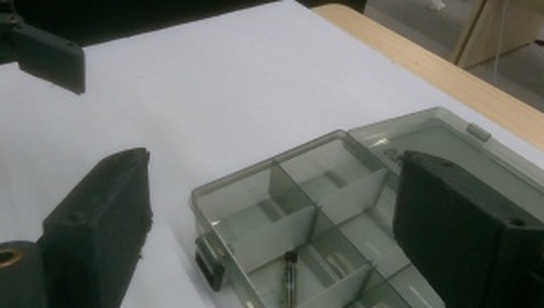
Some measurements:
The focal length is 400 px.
How far away from the viewer does the box at (325, 203) sit?
About 260 mm from the camera.
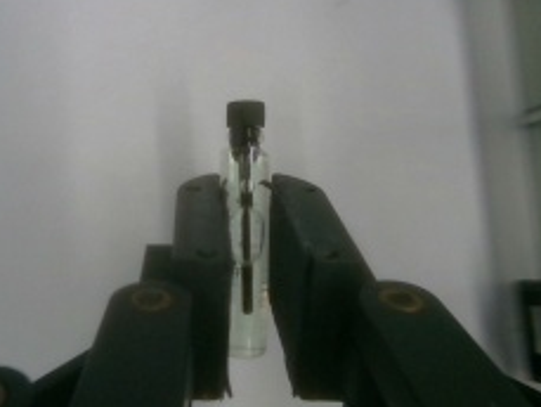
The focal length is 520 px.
How far away from the viewer does point (43, 157) sit?
About 129 mm from the camera.
